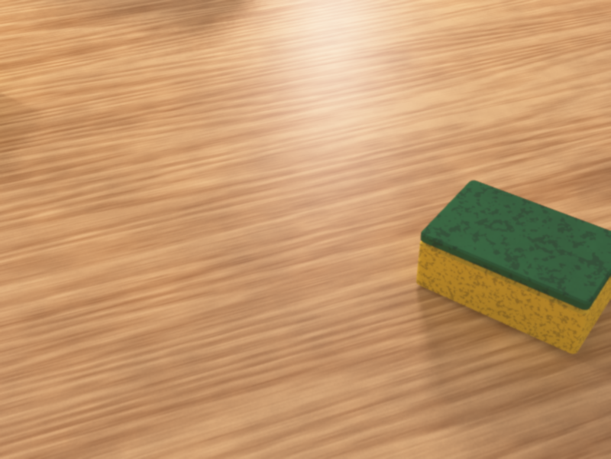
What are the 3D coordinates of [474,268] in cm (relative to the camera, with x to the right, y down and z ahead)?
(8.7, 2.0, 42.8)

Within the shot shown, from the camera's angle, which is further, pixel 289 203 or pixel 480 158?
pixel 480 158

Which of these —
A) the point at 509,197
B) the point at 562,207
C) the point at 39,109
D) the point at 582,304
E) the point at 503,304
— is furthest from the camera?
the point at 39,109

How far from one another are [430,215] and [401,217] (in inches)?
0.71

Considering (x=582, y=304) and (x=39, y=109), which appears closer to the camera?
(x=582, y=304)

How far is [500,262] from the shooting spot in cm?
41.9

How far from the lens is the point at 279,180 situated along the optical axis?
54.1 centimetres

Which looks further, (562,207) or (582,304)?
(562,207)

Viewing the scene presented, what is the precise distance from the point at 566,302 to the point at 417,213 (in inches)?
5.17

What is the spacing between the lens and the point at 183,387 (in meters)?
0.408

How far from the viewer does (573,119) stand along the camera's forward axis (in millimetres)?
593

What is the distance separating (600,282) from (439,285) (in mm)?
84

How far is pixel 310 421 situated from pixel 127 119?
29.9 centimetres

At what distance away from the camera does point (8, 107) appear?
61.6 centimetres

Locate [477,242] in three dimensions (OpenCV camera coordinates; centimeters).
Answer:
(8.9, 0.7, 43.2)

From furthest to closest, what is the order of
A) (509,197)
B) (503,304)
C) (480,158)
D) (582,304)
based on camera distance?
(480,158)
(509,197)
(503,304)
(582,304)

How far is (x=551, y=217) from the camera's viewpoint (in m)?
0.447

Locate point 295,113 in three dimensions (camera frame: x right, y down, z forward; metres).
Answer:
(-0.007, -0.084, 0.604)

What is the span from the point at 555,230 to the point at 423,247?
2.75 inches

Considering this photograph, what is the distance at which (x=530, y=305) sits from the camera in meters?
0.419

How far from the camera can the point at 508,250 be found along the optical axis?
1.400 ft

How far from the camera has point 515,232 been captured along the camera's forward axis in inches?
17.22

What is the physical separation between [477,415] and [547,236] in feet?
0.342
